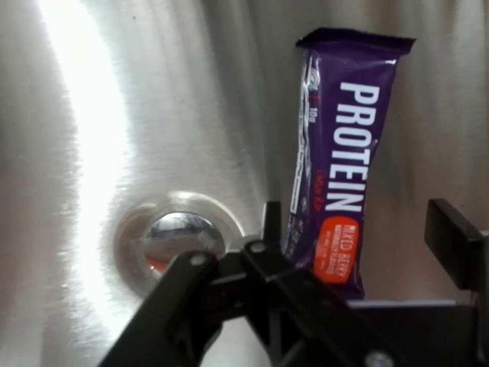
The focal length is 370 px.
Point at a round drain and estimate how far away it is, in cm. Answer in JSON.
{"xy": [180, 222], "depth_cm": 19.2}
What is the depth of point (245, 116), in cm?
17.5
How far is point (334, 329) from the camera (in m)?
0.077
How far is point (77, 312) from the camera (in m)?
0.197
